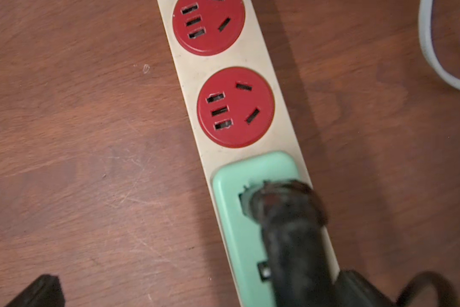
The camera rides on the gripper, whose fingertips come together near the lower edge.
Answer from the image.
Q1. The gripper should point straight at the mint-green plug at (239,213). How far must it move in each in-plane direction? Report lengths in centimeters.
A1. 1.5 cm right, then 0.9 cm up

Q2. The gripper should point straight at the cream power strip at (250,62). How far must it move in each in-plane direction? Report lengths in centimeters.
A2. 2.1 cm right, then 5.5 cm up

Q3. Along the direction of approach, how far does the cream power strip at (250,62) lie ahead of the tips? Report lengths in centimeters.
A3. 6.4 cm

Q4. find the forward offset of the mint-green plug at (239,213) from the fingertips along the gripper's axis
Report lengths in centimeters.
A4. 2.4 cm

